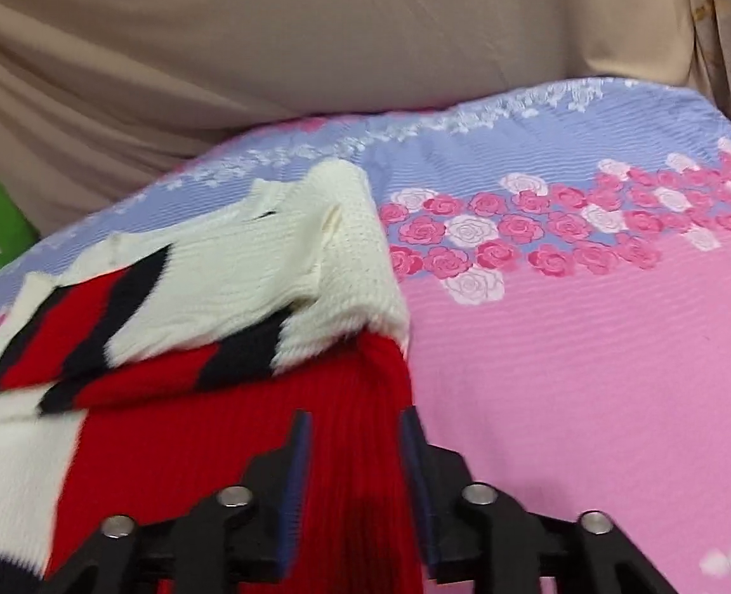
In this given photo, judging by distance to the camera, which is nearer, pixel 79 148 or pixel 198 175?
pixel 198 175

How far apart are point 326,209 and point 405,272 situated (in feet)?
0.225

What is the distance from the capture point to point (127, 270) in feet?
1.040

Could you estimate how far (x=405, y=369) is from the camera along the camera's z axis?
19.1 cm

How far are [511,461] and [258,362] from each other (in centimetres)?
14.1

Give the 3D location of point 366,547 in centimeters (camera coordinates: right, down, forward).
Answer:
(0.1, 9.6, 13.0)

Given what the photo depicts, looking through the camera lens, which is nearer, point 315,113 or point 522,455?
point 522,455

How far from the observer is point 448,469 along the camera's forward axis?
89 millimetres

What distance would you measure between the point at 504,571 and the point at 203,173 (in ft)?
1.637

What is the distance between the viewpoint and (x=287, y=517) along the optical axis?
0.244 feet

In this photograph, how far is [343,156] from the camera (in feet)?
1.345

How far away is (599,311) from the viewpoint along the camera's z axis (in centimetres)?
20.2

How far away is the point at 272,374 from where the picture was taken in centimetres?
20.9

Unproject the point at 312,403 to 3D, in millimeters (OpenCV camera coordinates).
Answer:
(-26, 53, 189)

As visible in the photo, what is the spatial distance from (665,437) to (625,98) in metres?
0.426

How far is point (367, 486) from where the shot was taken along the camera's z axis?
150 millimetres

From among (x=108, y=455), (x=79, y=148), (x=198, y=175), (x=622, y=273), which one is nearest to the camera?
(x=108, y=455)
